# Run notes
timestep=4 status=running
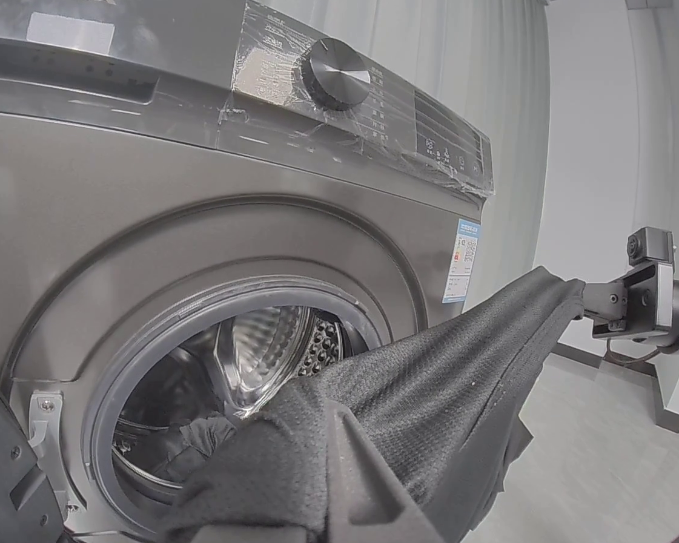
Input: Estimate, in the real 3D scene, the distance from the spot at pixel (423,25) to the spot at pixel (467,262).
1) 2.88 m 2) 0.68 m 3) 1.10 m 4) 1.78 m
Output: 3)
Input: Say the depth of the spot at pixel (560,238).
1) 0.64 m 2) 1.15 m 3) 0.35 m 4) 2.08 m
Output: 4)
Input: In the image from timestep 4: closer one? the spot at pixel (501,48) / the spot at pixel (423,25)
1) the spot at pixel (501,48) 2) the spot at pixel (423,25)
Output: 2)
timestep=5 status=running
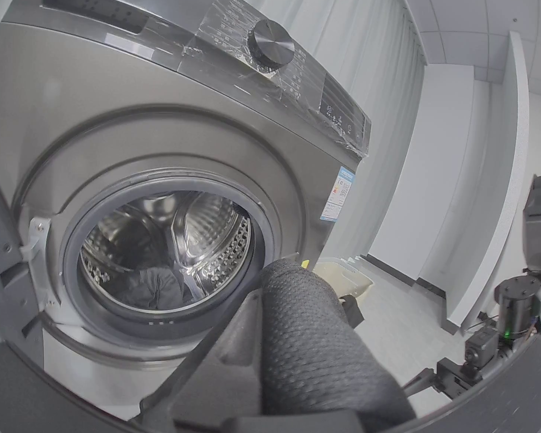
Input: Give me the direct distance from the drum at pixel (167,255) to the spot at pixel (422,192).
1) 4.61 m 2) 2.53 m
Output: 2)
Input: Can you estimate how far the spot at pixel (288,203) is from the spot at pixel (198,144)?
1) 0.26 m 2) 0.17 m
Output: 2)
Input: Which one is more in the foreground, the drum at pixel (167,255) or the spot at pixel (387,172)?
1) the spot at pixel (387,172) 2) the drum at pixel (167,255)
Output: 2)
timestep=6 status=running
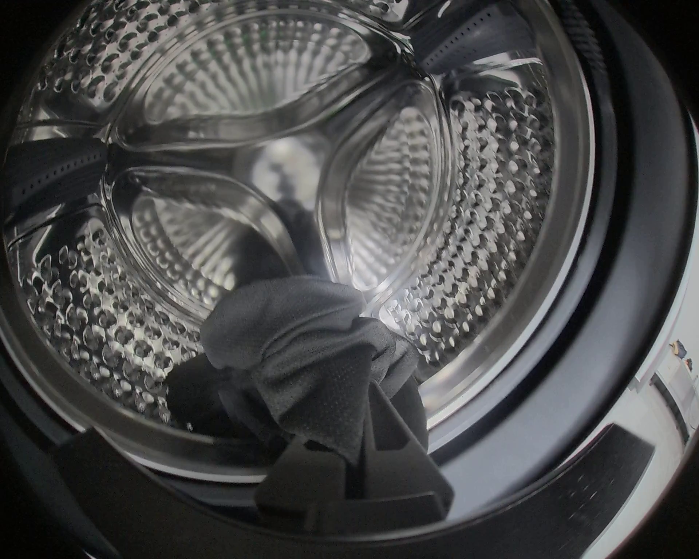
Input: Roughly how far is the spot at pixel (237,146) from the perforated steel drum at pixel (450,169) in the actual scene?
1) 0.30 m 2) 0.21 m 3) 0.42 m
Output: 1)
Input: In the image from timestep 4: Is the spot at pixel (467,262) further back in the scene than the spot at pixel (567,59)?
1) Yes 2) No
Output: 2)
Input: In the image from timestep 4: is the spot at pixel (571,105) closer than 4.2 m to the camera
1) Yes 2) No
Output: 1)
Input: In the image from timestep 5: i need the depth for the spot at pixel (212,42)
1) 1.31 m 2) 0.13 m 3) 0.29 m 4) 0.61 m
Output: 2)
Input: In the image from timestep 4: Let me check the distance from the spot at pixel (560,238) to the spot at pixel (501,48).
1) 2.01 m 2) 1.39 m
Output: 2)
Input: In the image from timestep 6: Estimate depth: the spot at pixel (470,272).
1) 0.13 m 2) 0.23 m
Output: 2)
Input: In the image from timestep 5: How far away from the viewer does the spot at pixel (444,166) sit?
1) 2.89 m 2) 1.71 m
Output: 2)
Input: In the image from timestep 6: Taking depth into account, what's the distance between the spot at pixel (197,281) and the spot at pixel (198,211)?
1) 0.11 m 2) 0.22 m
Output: 1)
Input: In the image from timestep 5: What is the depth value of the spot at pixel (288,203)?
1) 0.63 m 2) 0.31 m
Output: 2)
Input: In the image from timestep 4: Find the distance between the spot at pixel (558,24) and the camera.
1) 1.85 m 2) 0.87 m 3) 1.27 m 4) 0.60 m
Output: 1)
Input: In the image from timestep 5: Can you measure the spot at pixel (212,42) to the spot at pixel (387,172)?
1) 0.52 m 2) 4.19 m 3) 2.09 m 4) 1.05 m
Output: 3)
